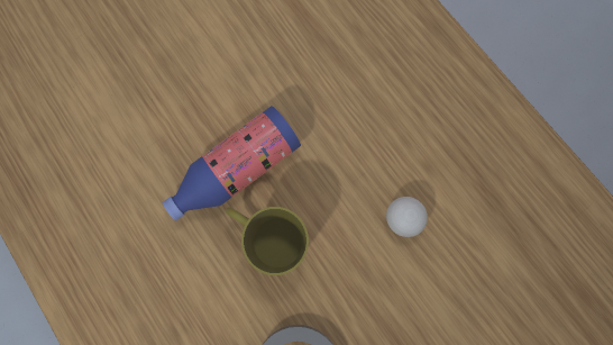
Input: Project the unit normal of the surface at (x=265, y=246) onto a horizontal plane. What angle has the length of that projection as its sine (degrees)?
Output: 0
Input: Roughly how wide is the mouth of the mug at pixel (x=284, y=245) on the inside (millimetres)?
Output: 72
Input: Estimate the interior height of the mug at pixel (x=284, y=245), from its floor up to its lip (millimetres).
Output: 88
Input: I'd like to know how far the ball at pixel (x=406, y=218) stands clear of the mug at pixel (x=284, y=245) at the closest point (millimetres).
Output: 107
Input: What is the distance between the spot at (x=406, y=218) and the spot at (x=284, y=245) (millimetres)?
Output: 161
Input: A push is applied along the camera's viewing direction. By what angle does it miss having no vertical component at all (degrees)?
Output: 81
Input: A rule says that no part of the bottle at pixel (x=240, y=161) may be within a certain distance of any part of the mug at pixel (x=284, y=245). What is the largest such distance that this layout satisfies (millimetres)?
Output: 13
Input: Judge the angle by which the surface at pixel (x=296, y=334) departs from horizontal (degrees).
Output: 0
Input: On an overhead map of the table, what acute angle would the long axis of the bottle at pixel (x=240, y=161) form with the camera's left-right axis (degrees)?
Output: 37
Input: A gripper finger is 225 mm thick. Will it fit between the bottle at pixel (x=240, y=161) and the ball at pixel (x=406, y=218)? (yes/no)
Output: no
